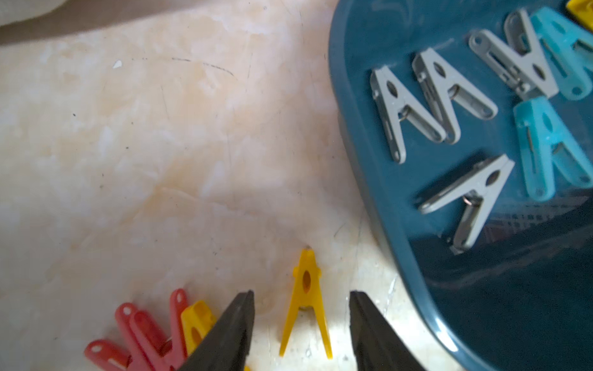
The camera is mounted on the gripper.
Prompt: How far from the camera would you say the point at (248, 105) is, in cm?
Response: Around 15.0cm.

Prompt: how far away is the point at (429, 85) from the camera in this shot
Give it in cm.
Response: Estimated at 13.2cm.

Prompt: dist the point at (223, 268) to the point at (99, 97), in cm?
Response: About 14.6cm.

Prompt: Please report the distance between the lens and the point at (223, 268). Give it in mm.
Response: The camera is 140mm from the point at (223, 268).

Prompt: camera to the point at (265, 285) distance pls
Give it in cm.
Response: About 13.8cm from the camera.

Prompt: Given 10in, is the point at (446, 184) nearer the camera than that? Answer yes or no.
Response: Yes

